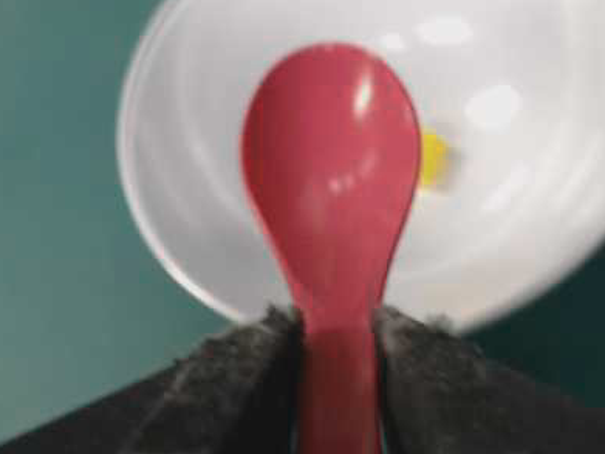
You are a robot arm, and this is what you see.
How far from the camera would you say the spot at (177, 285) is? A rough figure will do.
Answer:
347 mm
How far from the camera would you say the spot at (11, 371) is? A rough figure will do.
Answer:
347 mm
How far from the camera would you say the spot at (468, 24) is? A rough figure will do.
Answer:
333 mm
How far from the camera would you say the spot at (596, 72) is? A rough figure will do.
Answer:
292 mm
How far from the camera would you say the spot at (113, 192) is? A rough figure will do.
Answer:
370 mm
